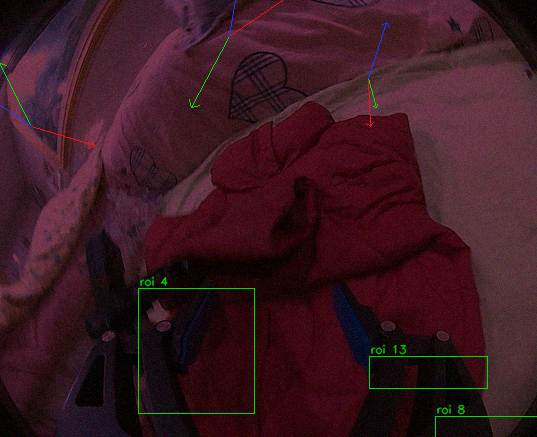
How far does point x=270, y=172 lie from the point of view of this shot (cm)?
33.6
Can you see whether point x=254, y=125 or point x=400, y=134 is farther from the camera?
point x=254, y=125
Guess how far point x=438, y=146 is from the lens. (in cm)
20.1
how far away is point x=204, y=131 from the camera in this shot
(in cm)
47.9
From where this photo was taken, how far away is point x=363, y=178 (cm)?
19.5
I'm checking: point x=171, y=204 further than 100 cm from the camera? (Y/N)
N
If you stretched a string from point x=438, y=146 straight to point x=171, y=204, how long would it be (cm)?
72.0
